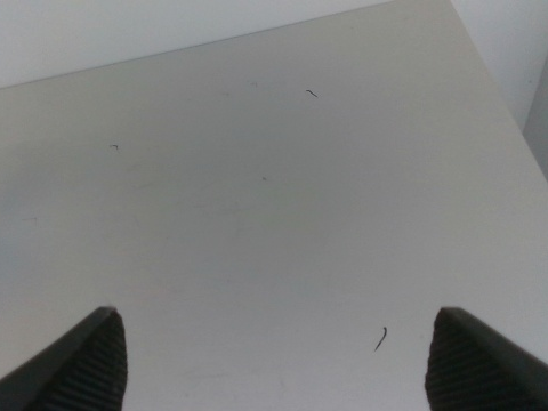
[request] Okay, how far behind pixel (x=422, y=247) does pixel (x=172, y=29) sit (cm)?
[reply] 18.1 cm.
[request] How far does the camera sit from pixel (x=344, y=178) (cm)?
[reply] 46.0 cm.
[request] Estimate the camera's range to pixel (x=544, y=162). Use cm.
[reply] 73.3 cm.
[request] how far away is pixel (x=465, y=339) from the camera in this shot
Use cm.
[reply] 10.2 cm.
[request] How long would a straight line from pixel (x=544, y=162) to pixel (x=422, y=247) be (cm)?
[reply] 42.2 cm.
